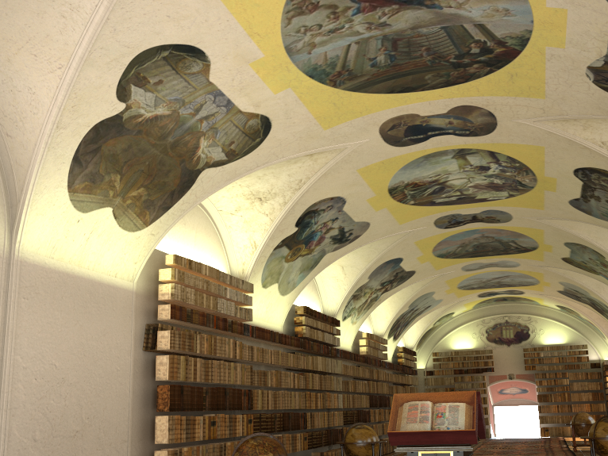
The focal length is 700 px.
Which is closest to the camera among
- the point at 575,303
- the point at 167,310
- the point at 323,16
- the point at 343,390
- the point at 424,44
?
the point at 323,16

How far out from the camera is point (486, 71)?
1218 cm

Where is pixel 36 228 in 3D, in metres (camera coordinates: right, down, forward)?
(-3.95, 0.00, 10.63)

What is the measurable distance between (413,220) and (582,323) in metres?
21.7

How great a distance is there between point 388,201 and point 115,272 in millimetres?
8635

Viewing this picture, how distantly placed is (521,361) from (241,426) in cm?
2708

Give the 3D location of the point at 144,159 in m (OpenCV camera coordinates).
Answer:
(-2.65, -1.13, 11.85)

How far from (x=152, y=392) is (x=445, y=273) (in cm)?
1821

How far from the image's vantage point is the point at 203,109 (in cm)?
1176

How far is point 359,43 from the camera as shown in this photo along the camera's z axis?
1130 cm

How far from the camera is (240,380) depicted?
52.2 ft

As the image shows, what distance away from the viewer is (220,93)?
11.6 metres

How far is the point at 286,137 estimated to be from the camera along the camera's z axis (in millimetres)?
13790

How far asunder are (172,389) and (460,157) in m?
8.46

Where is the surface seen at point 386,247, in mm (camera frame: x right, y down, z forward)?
(2713, 655, 23113)

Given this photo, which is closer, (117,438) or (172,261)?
(117,438)

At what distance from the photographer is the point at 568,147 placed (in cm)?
1475

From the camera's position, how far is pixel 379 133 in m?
14.8

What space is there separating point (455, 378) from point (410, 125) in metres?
27.4

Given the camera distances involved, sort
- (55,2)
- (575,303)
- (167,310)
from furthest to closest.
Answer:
1. (575,303)
2. (167,310)
3. (55,2)

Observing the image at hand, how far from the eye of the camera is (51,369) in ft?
35.3

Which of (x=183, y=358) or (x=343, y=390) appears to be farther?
(x=343, y=390)

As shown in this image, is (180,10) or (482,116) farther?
(482,116)
